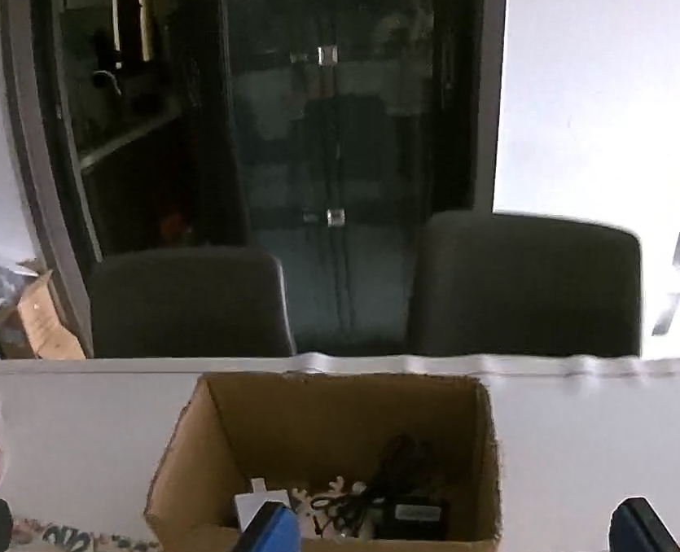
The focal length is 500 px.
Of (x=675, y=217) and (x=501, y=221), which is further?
(x=675, y=217)

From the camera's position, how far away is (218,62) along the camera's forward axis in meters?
1.398

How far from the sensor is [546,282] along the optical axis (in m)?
0.748

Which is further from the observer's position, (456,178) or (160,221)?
(160,221)

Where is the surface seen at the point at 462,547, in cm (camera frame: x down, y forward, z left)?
(15.1, 24.5, -6.5)

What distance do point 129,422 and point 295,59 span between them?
1133mm

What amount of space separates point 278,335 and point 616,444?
1.531ft

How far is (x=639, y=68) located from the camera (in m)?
1.111

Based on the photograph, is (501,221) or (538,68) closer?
(501,221)

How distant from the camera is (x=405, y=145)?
145.2 cm

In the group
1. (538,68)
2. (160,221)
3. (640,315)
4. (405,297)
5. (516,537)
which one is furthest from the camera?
(160,221)

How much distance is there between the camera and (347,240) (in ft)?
5.353

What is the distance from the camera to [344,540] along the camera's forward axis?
0.850ft

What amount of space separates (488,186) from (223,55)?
874 mm

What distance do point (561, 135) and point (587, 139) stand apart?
0.250ft

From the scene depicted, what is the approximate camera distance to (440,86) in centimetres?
134.8

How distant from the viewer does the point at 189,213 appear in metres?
2.754

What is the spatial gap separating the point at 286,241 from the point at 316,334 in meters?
0.372

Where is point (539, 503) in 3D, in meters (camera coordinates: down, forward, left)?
(0.216, 0.417, -0.187)

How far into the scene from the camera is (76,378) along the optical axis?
69.6cm

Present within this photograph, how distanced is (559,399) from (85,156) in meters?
2.079

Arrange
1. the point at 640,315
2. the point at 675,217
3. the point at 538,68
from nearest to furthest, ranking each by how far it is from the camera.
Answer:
the point at 640,315
the point at 538,68
the point at 675,217

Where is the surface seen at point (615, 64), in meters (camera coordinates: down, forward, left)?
(-0.609, 1.124, -0.686)
